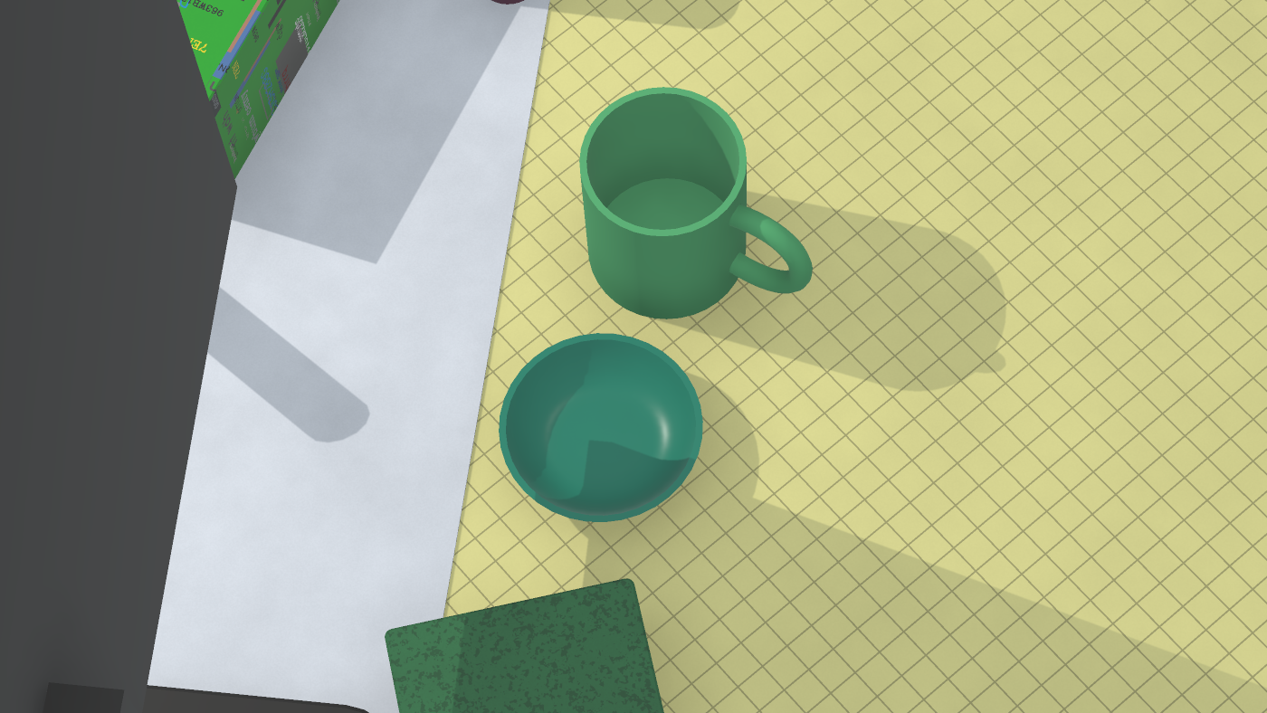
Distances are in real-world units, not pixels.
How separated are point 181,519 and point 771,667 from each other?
25.9cm

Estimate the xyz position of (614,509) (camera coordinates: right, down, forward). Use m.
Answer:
(-0.008, 0.065, 1.323)

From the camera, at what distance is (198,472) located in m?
1.347

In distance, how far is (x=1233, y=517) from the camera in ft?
4.352

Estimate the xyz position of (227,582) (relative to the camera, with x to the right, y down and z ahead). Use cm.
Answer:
(-17.2, 9.5, 132.7)

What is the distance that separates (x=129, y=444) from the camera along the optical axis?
110.8 cm

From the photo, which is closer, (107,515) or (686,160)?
(107,515)

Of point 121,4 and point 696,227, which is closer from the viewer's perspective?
point 121,4

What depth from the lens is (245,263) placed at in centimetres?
138.6

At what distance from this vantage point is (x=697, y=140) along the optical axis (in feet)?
4.440

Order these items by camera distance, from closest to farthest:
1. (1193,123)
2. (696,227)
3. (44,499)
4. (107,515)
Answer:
(44,499) < (107,515) < (696,227) < (1193,123)

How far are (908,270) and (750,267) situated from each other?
2.92 inches

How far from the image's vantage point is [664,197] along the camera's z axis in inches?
54.73

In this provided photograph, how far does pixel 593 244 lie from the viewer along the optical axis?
1.346m

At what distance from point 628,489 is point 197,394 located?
0.209 metres

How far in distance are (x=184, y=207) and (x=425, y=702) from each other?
23.6cm

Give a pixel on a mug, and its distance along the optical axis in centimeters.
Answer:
(674, 185), 139.2 centimeters

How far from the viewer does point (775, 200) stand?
139.2 cm
